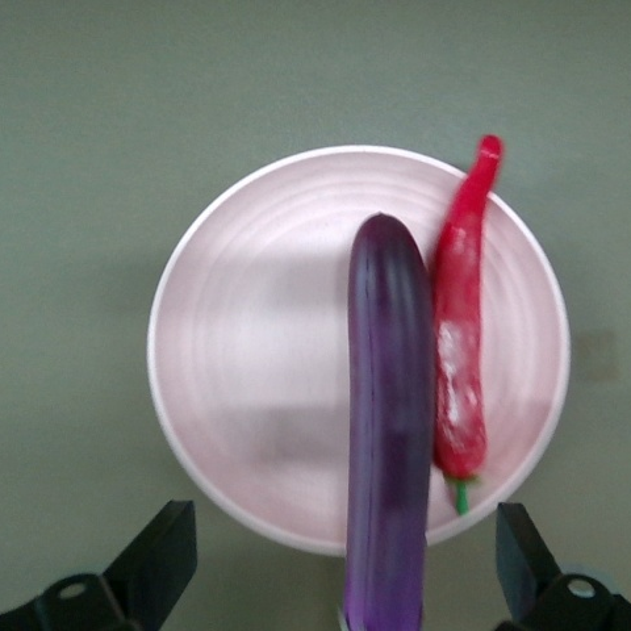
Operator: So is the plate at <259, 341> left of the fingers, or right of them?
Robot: left
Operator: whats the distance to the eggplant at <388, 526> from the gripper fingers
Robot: 4.2 cm
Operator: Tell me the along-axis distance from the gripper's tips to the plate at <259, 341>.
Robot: 9.7 cm
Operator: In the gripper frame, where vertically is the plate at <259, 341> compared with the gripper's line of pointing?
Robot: 4.4 cm up
